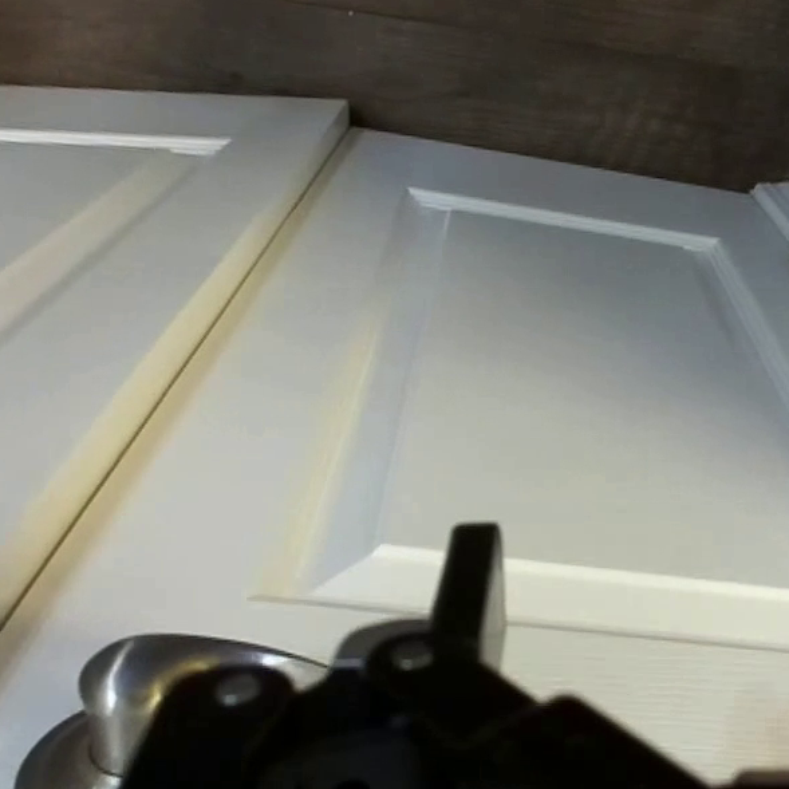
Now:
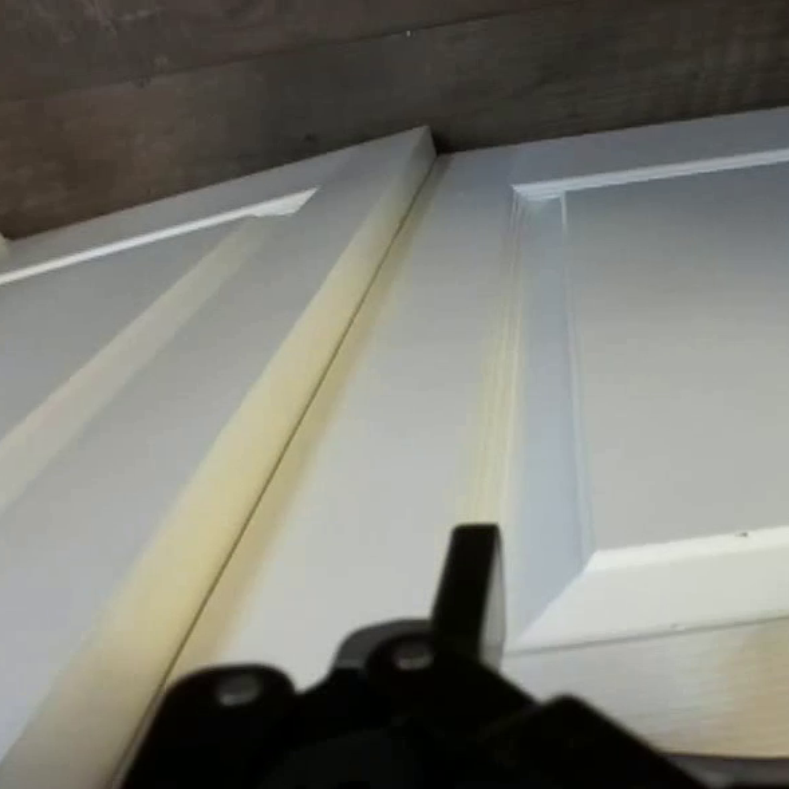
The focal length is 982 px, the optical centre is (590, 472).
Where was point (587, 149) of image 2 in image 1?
[485, 167]
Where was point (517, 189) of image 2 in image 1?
[412, 192]
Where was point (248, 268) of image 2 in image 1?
[157, 212]
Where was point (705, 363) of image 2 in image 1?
[511, 414]
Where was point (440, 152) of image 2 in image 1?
[352, 125]
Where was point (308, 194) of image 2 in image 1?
[224, 143]
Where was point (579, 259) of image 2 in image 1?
[445, 284]
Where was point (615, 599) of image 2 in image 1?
[388, 582]
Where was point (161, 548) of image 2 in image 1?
[64, 468]
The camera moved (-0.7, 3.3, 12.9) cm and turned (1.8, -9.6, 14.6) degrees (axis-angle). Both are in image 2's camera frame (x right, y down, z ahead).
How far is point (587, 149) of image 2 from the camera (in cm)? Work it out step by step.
In image 1: (485, 167)
Lens distortion: small
Corrected for the turn = (485, 167) rotated by (-1.8, 9.6, -14.6) degrees = (580, 218)
Disparity in y = 218 - 149 = 69 px
Pixels from centre = 218 - 472 = -254 px
Depth = (focal length * move down - pixels from centre * move ahead) / disparity = (982 * 3.3 - (-254) * 12.9) / 69 = (3240.6 - (-3276.6)) / 69 = 6517.2 / 69 = 94.5 cm
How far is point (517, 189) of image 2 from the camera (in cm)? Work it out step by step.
In image 1: (412, 192)
Lens distortion: small
Corrected for the turn = (412, 192) rotated by (-1.8, 9.6, -14.6) degrees = (519, 262)
Disparity in y = 262 - 189 = 73 px
Pixels from centre = 262 - 472 = -210 px
Depth = (focal length * move down - pixels from centre * move ahead) / disparity = (982 * 3.3 - (-210) * 12.9) / 73 = (3240.6 - (-2709)) / 73 = 5949.6 / 73 = 81.5 cm
